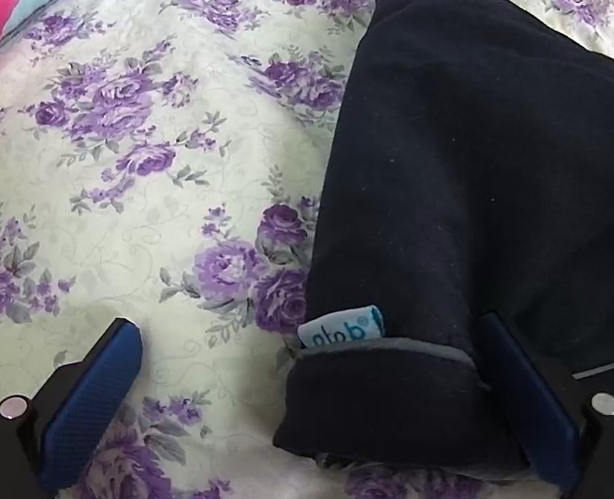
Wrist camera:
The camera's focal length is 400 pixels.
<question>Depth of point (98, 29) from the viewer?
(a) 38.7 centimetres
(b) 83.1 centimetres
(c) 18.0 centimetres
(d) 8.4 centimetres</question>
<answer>c</answer>
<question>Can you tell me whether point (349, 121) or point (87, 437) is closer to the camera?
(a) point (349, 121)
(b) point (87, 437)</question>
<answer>b</answer>
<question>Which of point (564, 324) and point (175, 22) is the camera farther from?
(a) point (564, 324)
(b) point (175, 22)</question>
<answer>b</answer>
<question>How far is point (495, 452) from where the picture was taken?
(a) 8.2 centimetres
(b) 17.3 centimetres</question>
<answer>a</answer>
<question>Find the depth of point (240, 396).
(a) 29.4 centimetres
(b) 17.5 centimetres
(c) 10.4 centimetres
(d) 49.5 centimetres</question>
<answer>c</answer>
